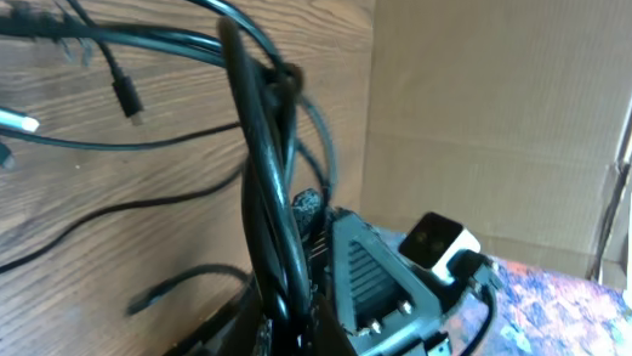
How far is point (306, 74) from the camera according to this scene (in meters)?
0.560

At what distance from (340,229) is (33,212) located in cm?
21.3

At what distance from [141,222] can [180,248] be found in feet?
0.207

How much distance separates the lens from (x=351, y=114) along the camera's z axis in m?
0.735

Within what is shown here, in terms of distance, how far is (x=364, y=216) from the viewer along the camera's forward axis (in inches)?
35.07

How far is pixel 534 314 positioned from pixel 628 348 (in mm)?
148

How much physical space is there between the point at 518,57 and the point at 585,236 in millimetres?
328

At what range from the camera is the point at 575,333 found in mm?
769

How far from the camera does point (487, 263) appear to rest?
0.273 metres

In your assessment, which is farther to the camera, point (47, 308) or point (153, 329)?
point (153, 329)

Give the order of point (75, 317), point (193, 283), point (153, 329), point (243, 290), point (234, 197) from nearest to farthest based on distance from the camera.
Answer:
1. point (75, 317)
2. point (153, 329)
3. point (193, 283)
4. point (234, 197)
5. point (243, 290)

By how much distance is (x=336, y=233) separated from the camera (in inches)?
8.22

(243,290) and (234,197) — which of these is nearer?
(234,197)

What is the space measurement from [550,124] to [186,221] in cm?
60.7

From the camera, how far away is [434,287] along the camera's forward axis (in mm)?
265

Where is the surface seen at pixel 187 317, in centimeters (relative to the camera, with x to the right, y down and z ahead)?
(-14.2, 15.4, 42.9)

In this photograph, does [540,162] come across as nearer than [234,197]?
No

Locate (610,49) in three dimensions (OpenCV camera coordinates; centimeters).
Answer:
(44.2, -19.3, 60.6)

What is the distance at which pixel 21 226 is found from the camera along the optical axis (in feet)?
0.835

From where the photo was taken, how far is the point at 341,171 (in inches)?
29.55

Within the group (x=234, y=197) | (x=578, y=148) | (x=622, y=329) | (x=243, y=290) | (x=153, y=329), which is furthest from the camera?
(x=622, y=329)

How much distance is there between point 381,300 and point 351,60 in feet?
1.797

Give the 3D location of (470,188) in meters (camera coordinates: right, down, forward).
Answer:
(0.292, 0.020, 0.767)
